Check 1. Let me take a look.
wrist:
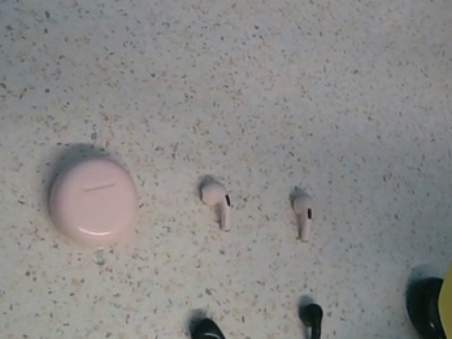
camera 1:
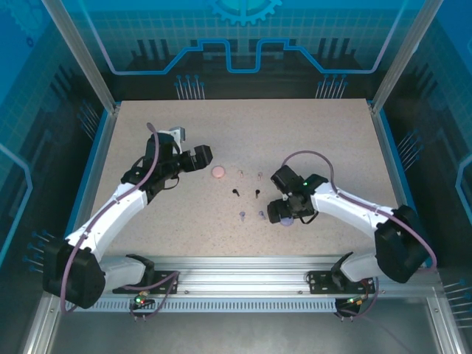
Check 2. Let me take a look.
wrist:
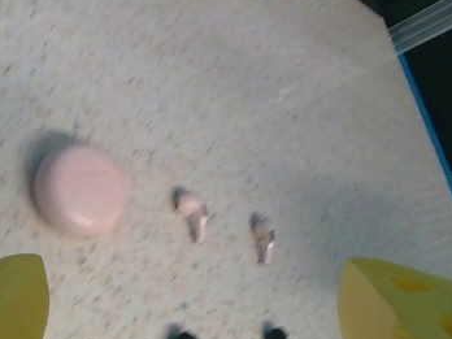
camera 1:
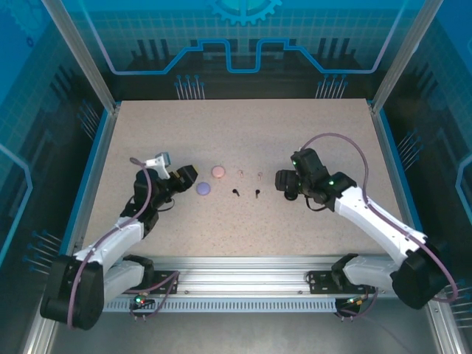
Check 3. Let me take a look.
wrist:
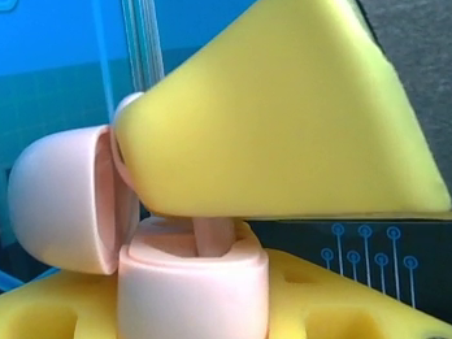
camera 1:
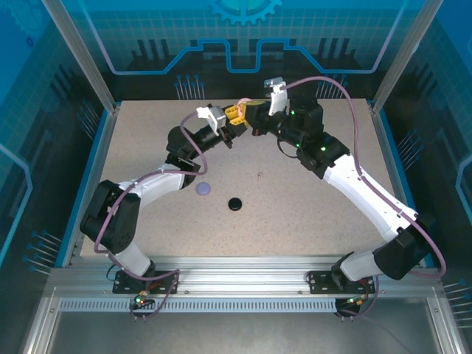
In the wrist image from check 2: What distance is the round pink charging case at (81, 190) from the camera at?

24.7 centimetres

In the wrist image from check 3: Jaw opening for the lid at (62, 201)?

1.7 centimetres

